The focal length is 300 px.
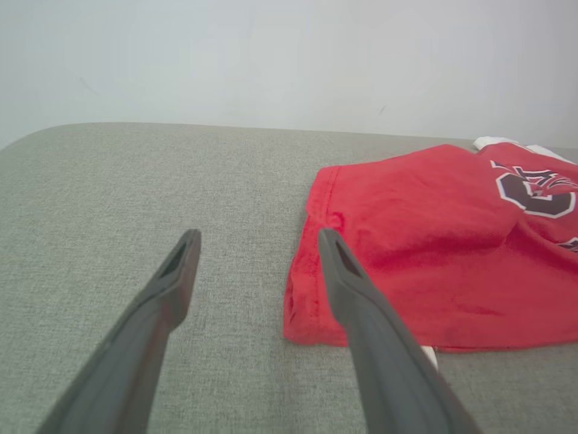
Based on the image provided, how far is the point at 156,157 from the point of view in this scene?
31.5 centimetres

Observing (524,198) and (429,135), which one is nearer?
(524,198)

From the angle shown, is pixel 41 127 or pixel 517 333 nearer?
pixel 517 333

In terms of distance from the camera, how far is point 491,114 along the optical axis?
647 millimetres

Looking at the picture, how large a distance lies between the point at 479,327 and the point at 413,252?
59 mm

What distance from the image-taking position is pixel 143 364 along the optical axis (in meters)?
0.060

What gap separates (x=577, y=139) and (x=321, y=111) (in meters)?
0.590

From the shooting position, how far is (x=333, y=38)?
54.3 cm

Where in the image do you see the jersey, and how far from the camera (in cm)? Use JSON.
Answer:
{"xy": [448, 254], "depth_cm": 22.0}

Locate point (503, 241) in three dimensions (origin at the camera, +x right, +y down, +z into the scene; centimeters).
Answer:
(15.7, 1.8, 22.5)

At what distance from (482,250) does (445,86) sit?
50.3cm

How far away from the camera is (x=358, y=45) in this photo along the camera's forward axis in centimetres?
55.4

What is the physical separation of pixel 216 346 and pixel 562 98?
0.840 meters

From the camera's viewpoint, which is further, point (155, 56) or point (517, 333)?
point (155, 56)

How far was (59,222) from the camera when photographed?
0.215 meters

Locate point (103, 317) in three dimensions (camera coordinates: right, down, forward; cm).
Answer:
(-11.2, 6.1, 16.1)

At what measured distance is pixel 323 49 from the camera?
551mm

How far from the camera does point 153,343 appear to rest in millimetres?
66
